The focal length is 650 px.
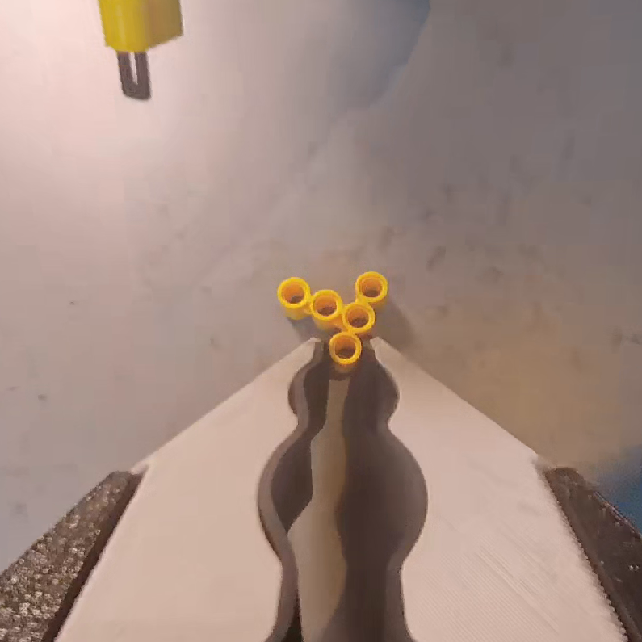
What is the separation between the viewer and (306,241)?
0.168m

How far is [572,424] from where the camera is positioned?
0.473 feet

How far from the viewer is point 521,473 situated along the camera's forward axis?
9.2 cm

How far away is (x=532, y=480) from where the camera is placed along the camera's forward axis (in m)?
0.090

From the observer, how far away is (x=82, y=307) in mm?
166

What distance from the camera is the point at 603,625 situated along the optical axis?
67mm

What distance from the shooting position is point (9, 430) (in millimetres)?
155
